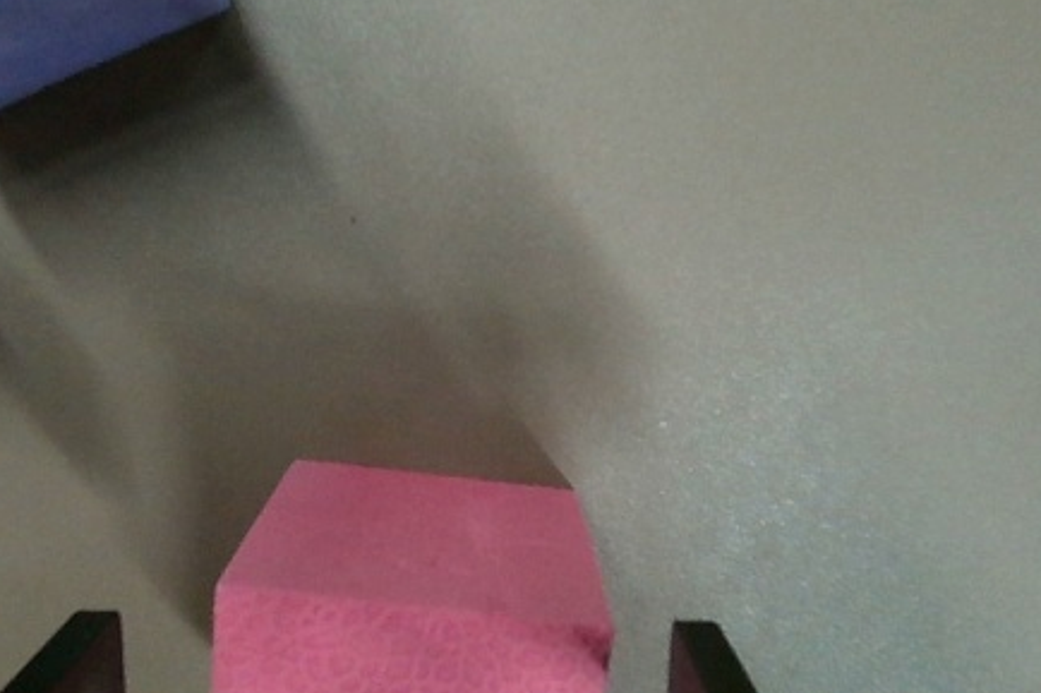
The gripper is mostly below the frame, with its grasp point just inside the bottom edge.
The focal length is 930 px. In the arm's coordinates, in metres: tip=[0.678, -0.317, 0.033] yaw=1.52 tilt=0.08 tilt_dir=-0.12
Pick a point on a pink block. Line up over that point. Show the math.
Pink block: at (413, 629)
Spot straight below the gripper: (397, 668)
Offset right in the image: about 0.004 m
Offset up in the image: about 0.019 m
Image right, in the arm's axes = (cos(yaw), sin(yaw)) = (cos(1.52), sin(1.52)) = (0.051, 0.999)
Image up, in the arm's axes = (-sin(yaw), cos(yaw)) = (-0.999, 0.051)
Move = offset right * image right + offset up * image up = 0.004 * (0.051, 0.999) + 0.019 * (-0.999, 0.051) = (-0.019, 0.005) m
Goal = tip + move = (0.678, -0.317) + (-0.019, 0.005) = (0.659, -0.312) m
Distance to move = sqrt((-0.019)^2 + 0.005^2) = 0.01965 m
Lined up before moving (within 0.02 m)? 0.01965 < 0.02, so yes
